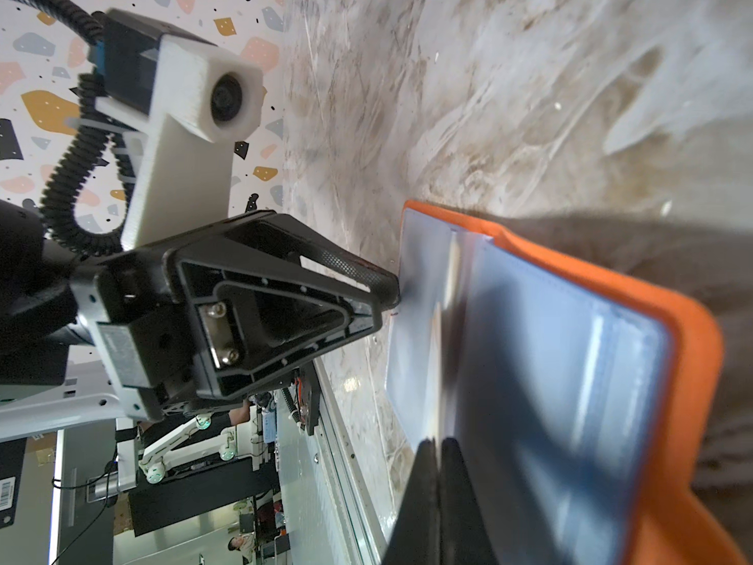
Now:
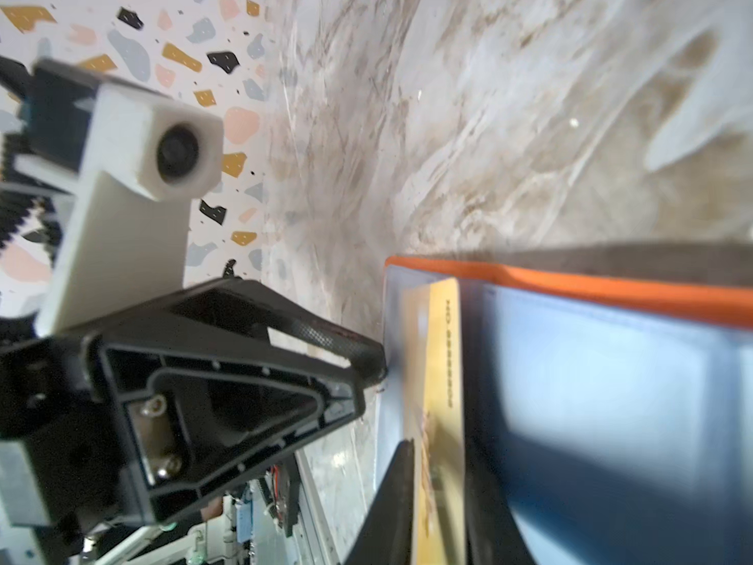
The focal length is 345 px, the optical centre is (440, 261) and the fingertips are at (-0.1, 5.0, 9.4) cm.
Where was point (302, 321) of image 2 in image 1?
[330, 252]
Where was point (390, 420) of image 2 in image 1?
[401, 338]
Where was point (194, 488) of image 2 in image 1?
[248, 374]
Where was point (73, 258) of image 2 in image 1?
[148, 188]
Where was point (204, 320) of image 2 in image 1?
[252, 246]
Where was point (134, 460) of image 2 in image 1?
[204, 349]
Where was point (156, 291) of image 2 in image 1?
[209, 219]
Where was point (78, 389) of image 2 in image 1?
[162, 292]
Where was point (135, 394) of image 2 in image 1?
[204, 299]
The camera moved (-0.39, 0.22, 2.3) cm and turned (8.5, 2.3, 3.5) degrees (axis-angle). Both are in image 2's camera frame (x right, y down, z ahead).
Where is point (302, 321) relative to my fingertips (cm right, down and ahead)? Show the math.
Same point in image 1: (330, 252)
Lens distortion: small, but non-square pixels can throw off triangulation
Depth by eye ~ 14.3 cm
Right of the camera = (x - centre x) * depth / focal length = (302 - 440) * 14.3 / 345 = -5.7 cm
Down from the camera = (y - centre y) * depth / focal length = (321 - 261) * 14.3 / 345 = 2.5 cm
Offset = (right, down, depth) - fingertips = (-5.7, 2.5, 14.3) - (-0.1, 5.0, 9.4) = (-5.6, -2.5, 4.9) cm
Would the fingertips close on that exact spot? no
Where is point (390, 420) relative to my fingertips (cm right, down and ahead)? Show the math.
Same point in image 1: (401, 338)
Lens distortion: small, but non-square pixels can throw off triangulation
Depth by eye ~ 14.3 cm
Right of the camera ~ -2.1 cm
Down from the camera ~ 6.2 cm
Offset = (right, down, depth) - fingertips = (-2.1, 6.2, 14.3) - (-0.1, 5.0, 9.4) = (-2.0, 1.2, 4.9) cm
Would the fingertips close on that exact spot? no
